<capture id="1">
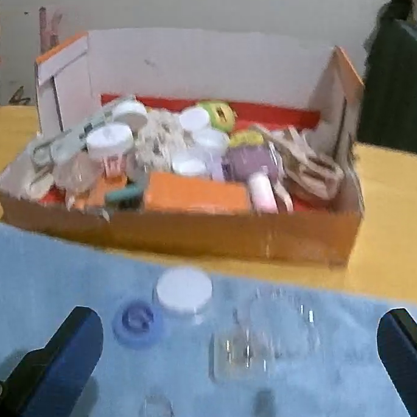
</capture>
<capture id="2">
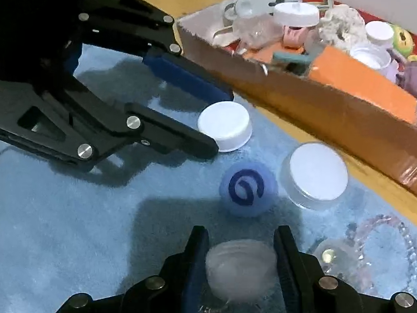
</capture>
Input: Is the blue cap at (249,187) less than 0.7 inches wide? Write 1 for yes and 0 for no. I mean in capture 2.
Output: 0
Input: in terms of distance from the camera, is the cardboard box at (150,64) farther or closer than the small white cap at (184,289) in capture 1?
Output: farther
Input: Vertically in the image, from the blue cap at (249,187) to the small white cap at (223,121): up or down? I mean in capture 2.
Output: up
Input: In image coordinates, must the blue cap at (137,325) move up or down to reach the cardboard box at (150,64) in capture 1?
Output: up
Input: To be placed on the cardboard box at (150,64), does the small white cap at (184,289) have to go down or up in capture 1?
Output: up
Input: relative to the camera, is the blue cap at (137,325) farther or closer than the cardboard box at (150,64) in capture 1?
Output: closer
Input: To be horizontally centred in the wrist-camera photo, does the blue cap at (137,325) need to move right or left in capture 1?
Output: right
